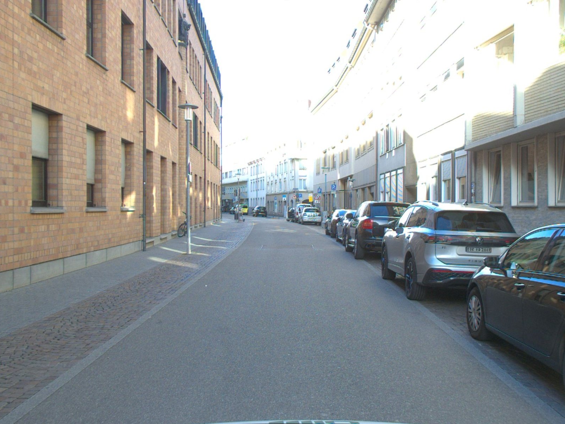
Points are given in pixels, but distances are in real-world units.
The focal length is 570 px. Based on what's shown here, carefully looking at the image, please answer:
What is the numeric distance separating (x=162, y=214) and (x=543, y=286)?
2112 centimetres

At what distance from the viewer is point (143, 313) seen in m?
8.39

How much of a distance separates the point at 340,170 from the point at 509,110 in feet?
123

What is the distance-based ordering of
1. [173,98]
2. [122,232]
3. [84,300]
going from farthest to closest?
1. [173,98]
2. [122,232]
3. [84,300]

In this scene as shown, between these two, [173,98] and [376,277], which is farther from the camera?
[173,98]

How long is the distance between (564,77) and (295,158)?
68.7 m

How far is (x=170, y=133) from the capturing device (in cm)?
2552

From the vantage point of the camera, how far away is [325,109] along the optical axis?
60368 millimetres

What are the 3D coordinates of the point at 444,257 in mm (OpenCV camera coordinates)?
(2568, 691, 9060)

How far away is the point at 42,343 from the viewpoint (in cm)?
674

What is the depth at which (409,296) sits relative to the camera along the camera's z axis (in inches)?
389

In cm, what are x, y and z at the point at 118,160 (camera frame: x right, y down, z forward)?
(-490, -147, 1698)

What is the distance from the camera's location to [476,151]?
54.1 feet

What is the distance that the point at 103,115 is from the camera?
15702 mm

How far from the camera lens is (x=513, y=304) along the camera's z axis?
588cm

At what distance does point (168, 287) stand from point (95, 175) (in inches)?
247

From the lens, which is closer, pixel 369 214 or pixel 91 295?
pixel 91 295

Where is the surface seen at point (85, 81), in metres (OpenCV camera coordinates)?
(-4.92, -3.11, 14.24)

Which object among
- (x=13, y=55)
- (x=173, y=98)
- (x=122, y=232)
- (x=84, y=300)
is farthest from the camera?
(x=173, y=98)

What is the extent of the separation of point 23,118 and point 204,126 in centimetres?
3172

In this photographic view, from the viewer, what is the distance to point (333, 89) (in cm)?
5478

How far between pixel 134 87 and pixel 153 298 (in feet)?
35.5

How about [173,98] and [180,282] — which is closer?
[180,282]
